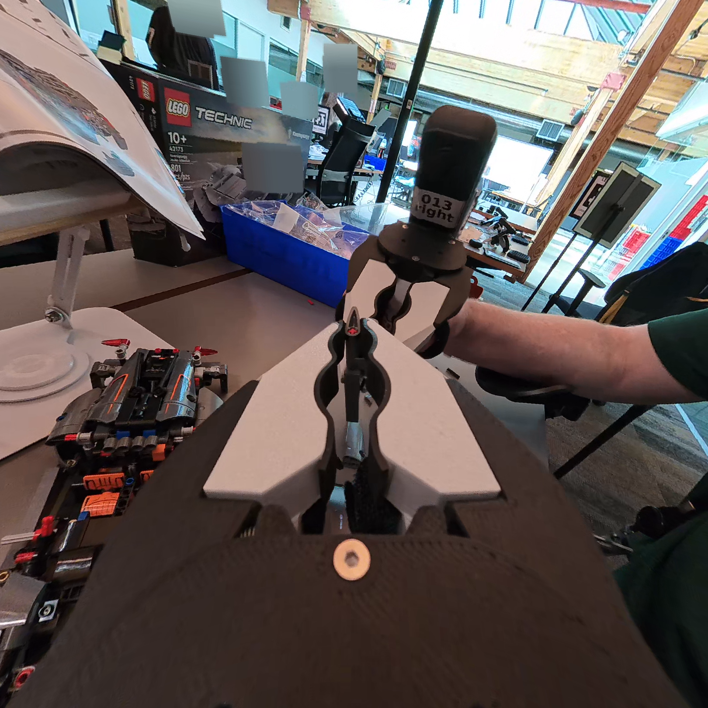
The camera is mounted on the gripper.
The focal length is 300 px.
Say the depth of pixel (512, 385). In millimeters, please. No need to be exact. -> About 385 millimeters
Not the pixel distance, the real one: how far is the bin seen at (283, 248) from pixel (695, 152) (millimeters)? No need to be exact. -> About 6280 millimeters
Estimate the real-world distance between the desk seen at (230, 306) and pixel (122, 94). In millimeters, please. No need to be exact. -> About 274 millimeters
